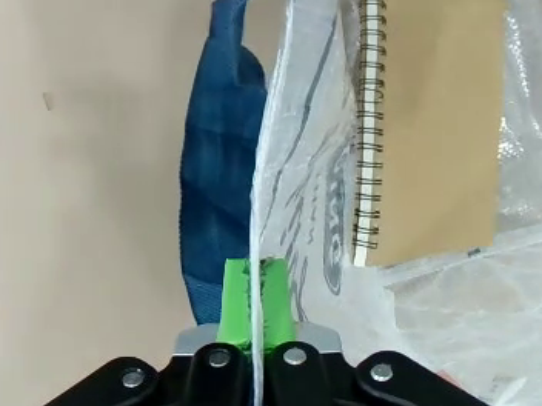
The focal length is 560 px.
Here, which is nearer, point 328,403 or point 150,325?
point 328,403

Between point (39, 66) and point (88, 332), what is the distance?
190 mm

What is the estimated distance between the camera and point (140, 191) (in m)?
0.366

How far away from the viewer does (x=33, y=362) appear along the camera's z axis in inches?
14.89

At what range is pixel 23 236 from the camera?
365 millimetres

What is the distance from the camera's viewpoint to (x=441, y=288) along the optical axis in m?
0.340

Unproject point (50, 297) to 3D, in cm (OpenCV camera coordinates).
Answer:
(-15.6, 6.9, 37.2)

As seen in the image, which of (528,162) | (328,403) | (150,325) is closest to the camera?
(328,403)

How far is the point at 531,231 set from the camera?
0.343 meters

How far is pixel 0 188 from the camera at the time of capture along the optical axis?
1.179 ft

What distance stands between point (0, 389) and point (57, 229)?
0.464 ft

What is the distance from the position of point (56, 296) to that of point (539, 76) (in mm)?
359

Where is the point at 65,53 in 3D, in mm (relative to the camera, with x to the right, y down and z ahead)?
(-139, -101, 350)

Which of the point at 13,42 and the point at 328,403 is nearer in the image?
the point at 328,403

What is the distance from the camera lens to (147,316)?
37.8 cm

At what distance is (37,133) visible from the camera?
35.6cm
